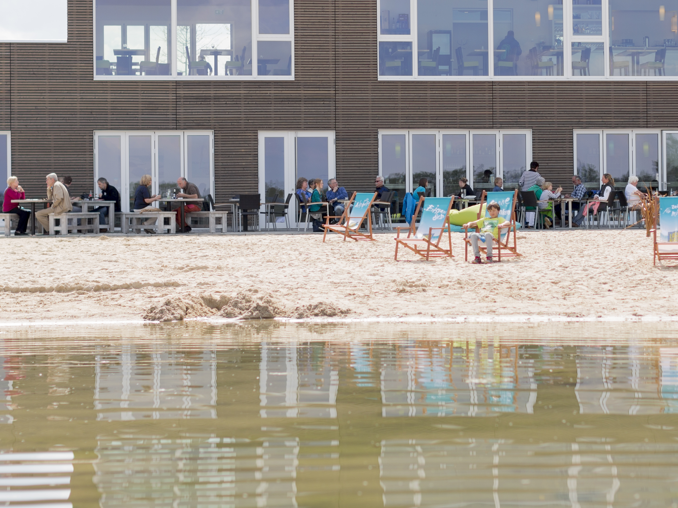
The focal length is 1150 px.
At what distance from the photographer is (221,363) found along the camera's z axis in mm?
7290

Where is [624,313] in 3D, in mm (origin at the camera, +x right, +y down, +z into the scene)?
(2579, 544, 10273)

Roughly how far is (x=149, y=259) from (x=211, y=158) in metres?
8.07

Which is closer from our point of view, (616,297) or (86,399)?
(86,399)

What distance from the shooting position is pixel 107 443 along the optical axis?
4.72 metres

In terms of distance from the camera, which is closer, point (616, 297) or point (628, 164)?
point (616, 297)

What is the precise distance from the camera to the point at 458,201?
20731 mm

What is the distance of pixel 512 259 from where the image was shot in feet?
46.5

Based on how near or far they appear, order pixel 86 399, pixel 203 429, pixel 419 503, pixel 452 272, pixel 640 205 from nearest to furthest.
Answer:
1. pixel 419 503
2. pixel 203 429
3. pixel 86 399
4. pixel 452 272
5. pixel 640 205

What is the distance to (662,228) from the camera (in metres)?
13.3

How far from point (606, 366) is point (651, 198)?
38.1 feet

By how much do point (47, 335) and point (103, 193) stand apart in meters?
11.7

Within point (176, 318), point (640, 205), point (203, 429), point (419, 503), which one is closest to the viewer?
point (419, 503)

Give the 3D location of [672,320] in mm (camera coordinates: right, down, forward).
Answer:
(2921, 588, 9918)

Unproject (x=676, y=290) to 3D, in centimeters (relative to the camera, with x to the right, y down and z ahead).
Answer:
(343, 38, 1151)

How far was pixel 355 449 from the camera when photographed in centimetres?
450

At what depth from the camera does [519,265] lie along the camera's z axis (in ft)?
44.5

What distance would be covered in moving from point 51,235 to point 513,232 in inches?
334

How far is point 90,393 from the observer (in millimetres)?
6052

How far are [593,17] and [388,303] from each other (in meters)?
13.4

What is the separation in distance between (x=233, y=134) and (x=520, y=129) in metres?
5.64

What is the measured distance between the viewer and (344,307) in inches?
422

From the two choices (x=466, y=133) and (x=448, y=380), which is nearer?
(x=448, y=380)
